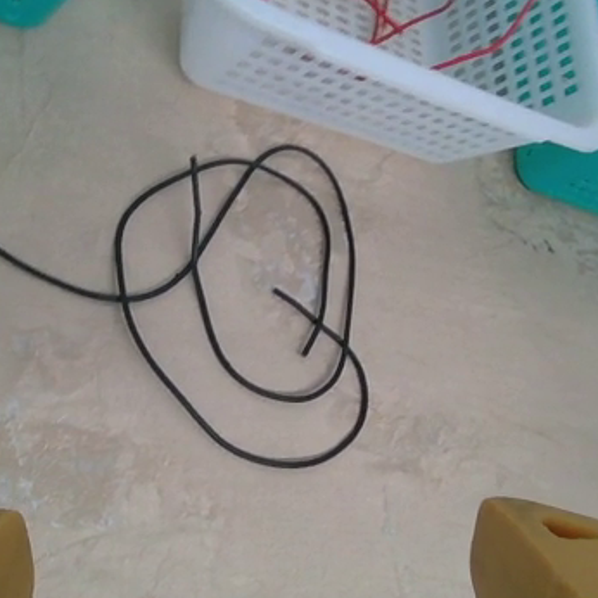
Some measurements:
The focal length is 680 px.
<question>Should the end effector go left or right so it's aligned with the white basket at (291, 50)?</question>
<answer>right</answer>
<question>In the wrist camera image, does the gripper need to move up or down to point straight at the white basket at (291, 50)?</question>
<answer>up</answer>
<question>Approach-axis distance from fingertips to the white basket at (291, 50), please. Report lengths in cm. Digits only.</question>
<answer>25.2</answer>
